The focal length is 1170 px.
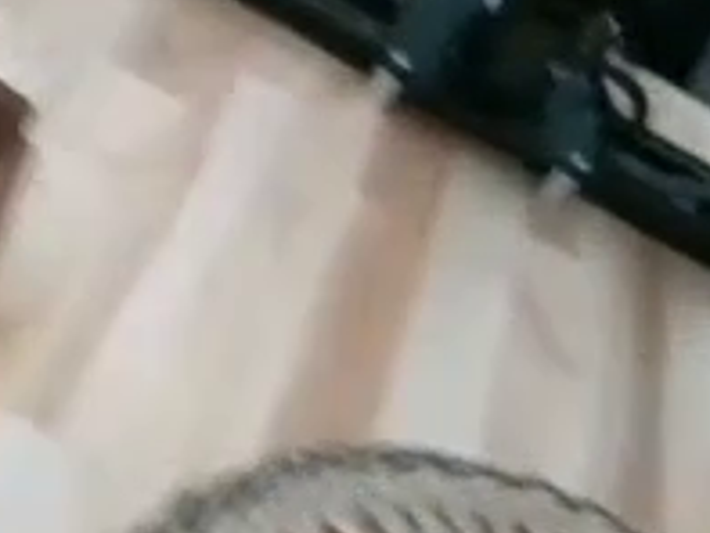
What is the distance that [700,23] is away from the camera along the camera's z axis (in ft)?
2.03

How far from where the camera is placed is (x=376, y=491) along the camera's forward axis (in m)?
0.42

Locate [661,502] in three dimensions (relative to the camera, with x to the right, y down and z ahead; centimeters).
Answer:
(12.7, 10.0, 50.3)

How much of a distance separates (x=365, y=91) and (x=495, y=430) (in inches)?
8.29

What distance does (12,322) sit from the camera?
0.40 m

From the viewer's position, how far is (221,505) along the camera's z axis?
1.258 feet

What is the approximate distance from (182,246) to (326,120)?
13.9cm

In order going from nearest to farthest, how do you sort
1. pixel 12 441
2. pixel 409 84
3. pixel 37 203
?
pixel 12 441 < pixel 37 203 < pixel 409 84

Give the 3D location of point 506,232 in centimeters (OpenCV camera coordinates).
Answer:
(7.1, -1.5, 58.9)

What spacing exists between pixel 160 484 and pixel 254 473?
0.04 m

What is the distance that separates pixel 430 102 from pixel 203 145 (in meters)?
0.15

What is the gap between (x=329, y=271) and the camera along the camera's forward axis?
0.50m

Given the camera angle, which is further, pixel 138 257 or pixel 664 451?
pixel 664 451

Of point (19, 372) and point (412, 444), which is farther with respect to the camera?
point (412, 444)

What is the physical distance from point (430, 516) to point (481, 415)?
69 millimetres

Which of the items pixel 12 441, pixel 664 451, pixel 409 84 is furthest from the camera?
pixel 409 84

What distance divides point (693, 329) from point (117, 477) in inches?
13.55

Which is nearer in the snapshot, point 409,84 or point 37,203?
point 37,203

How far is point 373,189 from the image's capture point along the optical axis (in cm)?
55.8

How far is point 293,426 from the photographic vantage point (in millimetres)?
426

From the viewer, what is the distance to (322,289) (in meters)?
0.49

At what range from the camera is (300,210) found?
1.706 ft

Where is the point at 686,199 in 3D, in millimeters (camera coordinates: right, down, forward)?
(172, -33, 656)
